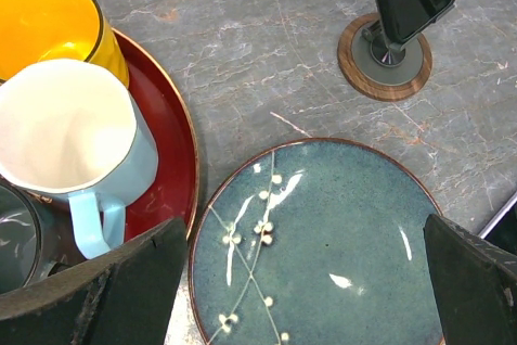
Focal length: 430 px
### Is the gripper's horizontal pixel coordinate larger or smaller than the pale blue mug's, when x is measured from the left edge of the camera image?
larger

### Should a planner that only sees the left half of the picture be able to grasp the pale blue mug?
yes

